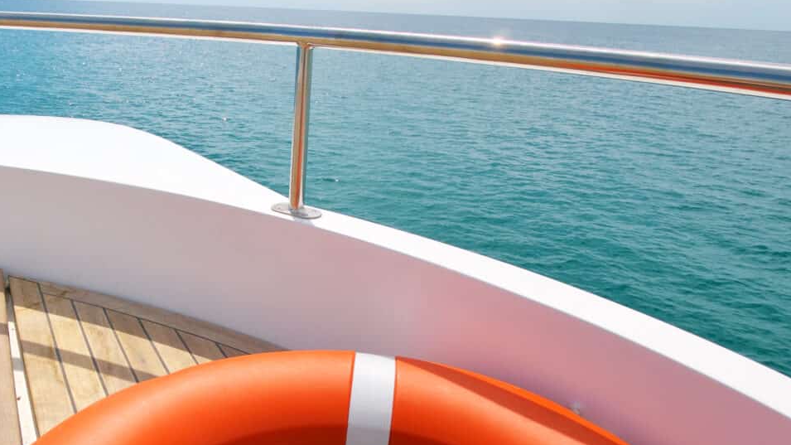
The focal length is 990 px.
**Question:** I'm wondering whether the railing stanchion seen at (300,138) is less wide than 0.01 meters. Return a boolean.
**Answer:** False

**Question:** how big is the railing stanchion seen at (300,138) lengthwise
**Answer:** 0.27 meters

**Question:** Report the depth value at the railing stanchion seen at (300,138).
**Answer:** 1.47 meters

